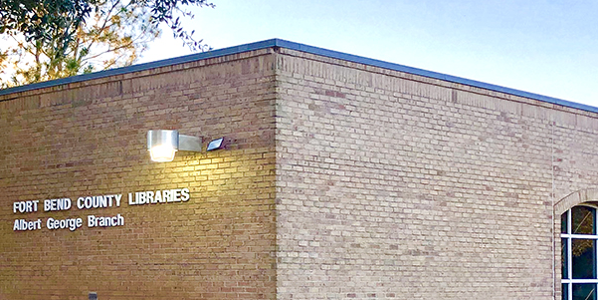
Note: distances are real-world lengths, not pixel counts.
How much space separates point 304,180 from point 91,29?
18.5 meters

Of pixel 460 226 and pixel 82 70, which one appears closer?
pixel 460 226

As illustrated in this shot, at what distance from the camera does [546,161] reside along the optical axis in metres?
16.2

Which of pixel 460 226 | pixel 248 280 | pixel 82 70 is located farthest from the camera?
pixel 82 70

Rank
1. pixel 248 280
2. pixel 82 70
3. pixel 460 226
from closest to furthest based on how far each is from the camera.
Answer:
pixel 248 280
pixel 460 226
pixel 82 70

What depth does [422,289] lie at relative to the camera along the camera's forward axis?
13.6 meters

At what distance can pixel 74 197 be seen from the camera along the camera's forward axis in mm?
13681

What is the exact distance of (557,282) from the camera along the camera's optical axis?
16.2 metres

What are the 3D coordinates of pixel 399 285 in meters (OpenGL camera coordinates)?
(1.24, -1.70, -13.30)

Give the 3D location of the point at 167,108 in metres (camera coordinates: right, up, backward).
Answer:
(-1.62, 0.52, -12.89)

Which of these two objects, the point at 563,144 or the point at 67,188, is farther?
the point at 563,144

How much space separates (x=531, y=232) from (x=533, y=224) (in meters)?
0.13

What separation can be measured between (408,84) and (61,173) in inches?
186

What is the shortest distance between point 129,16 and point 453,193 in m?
17.4

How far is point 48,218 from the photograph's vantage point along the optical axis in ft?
45.7

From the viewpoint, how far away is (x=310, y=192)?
1223 centimetres

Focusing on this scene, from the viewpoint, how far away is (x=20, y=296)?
14.1m

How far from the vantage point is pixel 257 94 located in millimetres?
12107

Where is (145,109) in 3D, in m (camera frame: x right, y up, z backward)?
(-1.93, 0.52, -13.11)

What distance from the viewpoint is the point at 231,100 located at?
12.3m

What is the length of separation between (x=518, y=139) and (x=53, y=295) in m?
7.02

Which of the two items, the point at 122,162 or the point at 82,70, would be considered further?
the point at 82,70

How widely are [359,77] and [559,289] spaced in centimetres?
538
